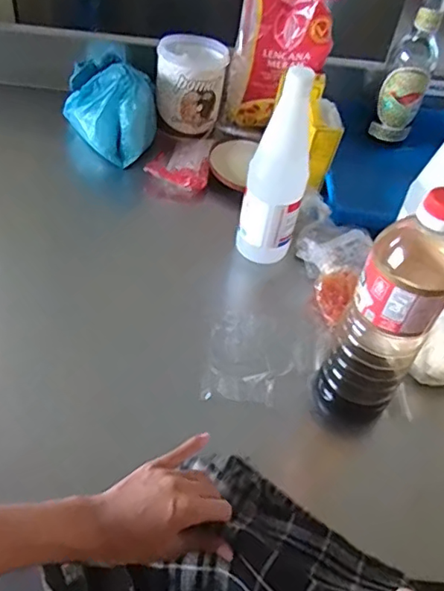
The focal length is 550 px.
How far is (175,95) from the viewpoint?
33.02 inches

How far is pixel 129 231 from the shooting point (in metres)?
0.84

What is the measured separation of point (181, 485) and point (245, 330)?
253 mm

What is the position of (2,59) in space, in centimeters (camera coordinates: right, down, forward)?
(-50.0, -54.0, 120.7)

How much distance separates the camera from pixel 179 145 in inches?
34.23

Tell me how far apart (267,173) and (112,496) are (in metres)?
0.39

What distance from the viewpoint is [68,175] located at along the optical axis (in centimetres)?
86.6

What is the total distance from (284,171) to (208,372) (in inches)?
9.61

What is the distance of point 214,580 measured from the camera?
476mm

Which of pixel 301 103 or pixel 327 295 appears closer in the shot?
pixel 301 103

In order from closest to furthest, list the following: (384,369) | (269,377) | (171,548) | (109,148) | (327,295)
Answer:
(171,548)
(384,369)
(269,377)
(327,295)
(109,148)

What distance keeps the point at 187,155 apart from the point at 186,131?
4.9 centimetres

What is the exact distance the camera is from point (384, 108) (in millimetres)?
903

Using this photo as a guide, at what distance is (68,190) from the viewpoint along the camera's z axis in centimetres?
86.3

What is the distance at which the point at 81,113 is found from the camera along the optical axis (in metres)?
0.82

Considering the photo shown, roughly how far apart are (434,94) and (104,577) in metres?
1.02

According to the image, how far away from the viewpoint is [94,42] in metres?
0.91

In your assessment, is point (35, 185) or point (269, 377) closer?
point (269, 377)

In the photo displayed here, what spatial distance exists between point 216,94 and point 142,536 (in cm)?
66.0

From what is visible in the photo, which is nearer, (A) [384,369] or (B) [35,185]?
(A) [384,369]

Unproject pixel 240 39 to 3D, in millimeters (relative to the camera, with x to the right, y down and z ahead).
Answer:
(29, -417, 885)

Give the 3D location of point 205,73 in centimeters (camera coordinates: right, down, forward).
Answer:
(-2.6, -33.7, 82.2)

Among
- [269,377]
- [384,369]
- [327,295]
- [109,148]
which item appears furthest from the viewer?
[109,148]
